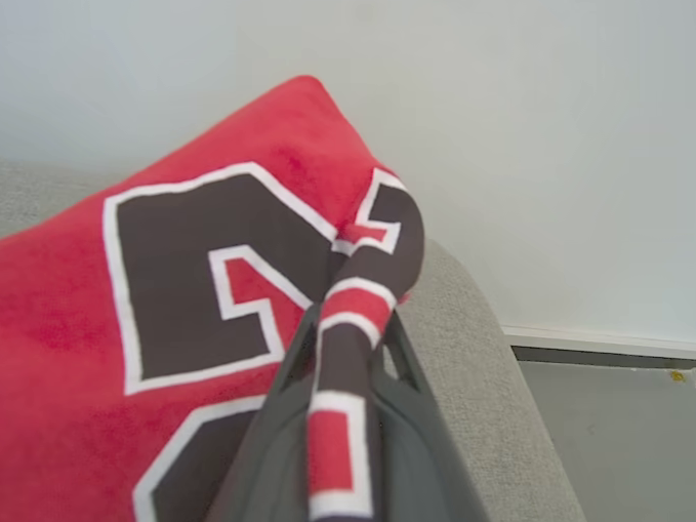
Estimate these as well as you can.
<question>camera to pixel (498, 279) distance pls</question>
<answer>~21.6 in.</answer>
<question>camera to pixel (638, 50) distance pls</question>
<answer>~15.5 in.</answer>
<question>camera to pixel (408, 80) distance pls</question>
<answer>~15.5 in.</answer>
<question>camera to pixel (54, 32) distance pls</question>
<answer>~13.8 in.</answer>
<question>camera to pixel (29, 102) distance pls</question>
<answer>~14.9 in.</answer>
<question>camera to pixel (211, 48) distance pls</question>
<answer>~14.5 in.</answer>
